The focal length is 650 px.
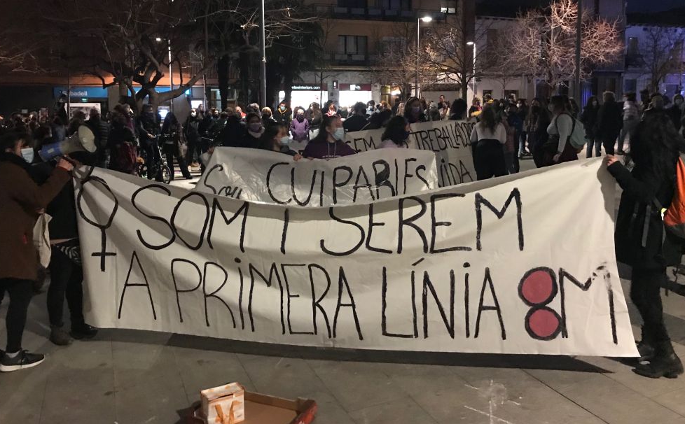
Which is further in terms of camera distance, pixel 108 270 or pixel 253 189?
pixel 253 189

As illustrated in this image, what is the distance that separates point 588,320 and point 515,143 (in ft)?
32.2

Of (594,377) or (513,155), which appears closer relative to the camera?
(594,377)

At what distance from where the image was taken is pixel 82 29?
851 inches

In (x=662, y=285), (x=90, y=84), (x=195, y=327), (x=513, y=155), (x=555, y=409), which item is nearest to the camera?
(x=555, y=409)

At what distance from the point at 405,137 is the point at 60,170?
14.8ft

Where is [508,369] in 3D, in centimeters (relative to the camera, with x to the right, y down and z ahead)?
(112, 105, 436)

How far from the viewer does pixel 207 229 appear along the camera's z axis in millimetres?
4504

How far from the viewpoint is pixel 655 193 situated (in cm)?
414

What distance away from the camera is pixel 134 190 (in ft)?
15.3

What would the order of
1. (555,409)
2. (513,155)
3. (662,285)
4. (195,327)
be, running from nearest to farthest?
1. (555,409)
2. (195,327)
3. (662,285)
4. (513,155)

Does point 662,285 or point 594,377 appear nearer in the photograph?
point 594,377

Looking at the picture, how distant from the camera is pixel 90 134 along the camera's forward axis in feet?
16.0

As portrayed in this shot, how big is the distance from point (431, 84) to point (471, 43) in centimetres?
456

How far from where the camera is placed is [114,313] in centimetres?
469

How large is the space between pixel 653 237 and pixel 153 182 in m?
3.40

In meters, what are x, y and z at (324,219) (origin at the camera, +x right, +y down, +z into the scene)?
(-0.12, 0.05, 4.33)

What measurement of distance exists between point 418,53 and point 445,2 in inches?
753

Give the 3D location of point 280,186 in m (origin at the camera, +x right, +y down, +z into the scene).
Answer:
(-0.63, -0.26, 6.55)

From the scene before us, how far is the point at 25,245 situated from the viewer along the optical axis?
436 cm

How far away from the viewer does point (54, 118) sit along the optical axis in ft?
48.4

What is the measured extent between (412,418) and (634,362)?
1746 millimetres

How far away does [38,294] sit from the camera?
6.32 m
